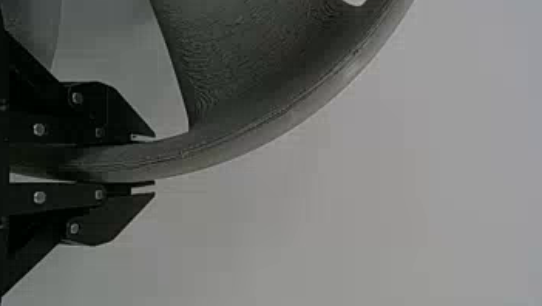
Question: the depth at point column 440, row 149?
A) 11.9cm
B) 16.8cm
C) 23.6cm
D) 8.4cm
Answer: C)

Question: From where this photo was taken, how far away is point column 255, row 156?
A) 15.3cm
B) 64.7cm
C) 40.0cm
D) 24.8cm
Answer: D)

Question: What distance separates point column 254, row 153 from point column 118, row 283?
A) 14.3cm
B) 22.0cm
Answer: A)

